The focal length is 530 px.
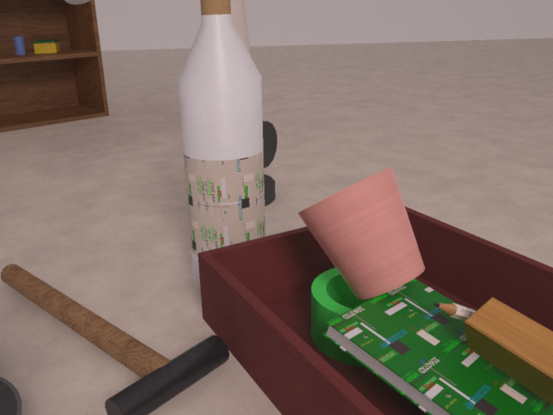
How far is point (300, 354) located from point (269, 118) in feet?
4.047

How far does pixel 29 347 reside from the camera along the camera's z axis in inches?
19.67

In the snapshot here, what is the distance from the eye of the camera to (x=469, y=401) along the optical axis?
35.0 cm

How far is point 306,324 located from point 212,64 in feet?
0.893

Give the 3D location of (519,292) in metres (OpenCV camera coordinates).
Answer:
(0.227, 0.079, 0.507)

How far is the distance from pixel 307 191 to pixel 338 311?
47.7 centimetres

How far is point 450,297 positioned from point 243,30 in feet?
1.489

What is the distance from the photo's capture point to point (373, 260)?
435 mm

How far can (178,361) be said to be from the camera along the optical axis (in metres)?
0.437

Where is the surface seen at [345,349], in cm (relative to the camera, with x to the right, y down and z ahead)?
(4.9, 10.2, 38.5)

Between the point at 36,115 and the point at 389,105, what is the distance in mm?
1106

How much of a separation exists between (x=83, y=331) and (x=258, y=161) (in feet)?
0.804

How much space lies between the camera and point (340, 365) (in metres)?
0.468

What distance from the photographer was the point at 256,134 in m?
0.551

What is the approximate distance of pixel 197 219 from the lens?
574 millimetres

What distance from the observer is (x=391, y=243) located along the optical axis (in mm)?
435

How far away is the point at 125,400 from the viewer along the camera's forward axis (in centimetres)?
39.4

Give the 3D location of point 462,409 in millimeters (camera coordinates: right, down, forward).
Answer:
(117, 128, 341)
